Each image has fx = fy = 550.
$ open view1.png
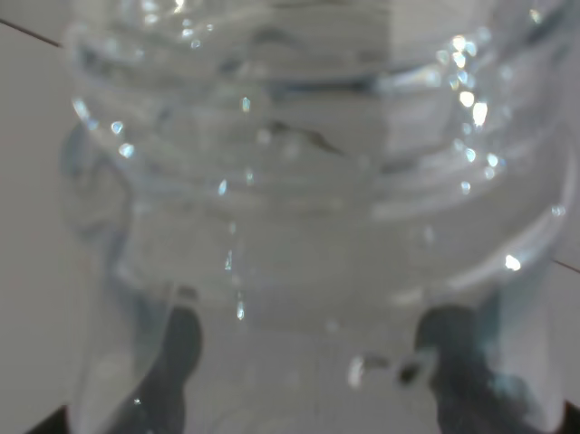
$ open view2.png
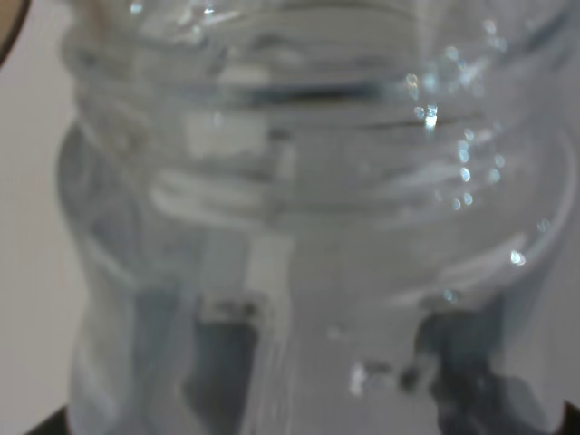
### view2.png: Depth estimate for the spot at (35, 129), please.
33.7 cm

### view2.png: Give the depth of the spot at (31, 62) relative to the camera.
34.1 cm

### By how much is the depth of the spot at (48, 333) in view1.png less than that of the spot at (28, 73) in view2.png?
6.0 cm

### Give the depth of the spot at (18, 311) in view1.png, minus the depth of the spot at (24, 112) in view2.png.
-5.6 cm

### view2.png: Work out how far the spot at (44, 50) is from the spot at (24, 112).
4.2 cm

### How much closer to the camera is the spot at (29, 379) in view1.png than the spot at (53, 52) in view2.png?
7.6 cm

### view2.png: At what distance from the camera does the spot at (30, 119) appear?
33.7 cm

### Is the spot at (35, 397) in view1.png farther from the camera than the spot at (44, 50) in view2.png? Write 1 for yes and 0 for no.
0

